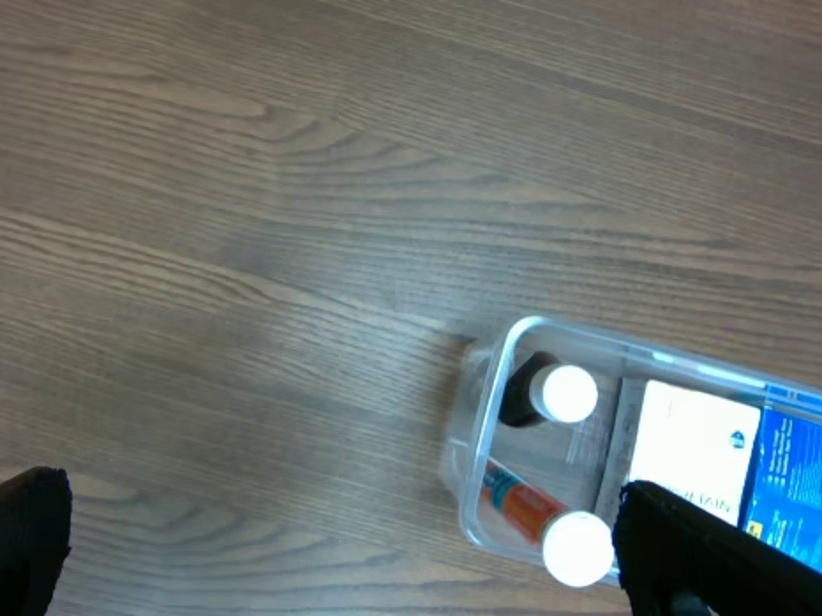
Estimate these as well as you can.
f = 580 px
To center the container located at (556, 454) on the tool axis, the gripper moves 16 centimeters to the right and 21 centimeters down.
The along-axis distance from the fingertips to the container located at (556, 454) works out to 25 centimeters.
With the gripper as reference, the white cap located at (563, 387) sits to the right.
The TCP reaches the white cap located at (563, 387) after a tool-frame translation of 12 centimeters to the right, 10 centimeters down and 18 centimeters forward.
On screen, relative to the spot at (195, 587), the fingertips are higher.
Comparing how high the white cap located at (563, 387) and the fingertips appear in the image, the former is higher.
